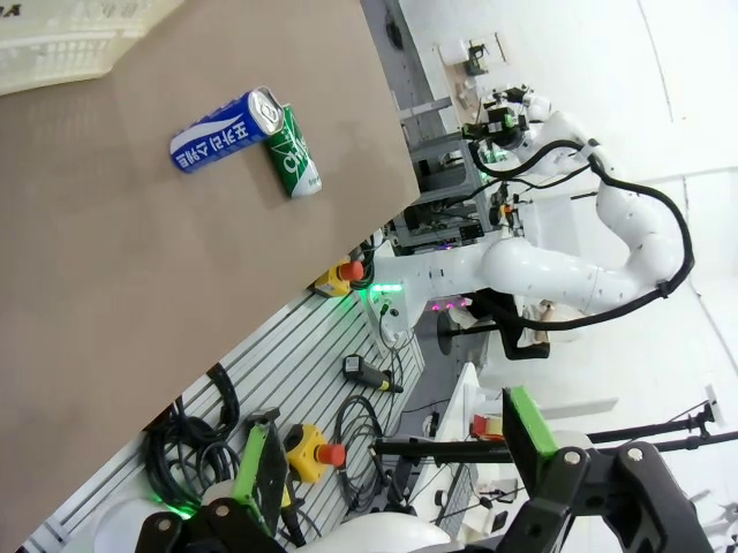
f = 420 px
I want to know how far the spot at (195, 258) is from the spot at (195, 152). Answer in m.
0.116 meters
Depth-wise, the spot at (404, 468) or the spot at (434, 70): which comes first?
The spot at (404, 468)
camera to the spot at (195, 152) distance pls
Answer in m.
0.389 meters
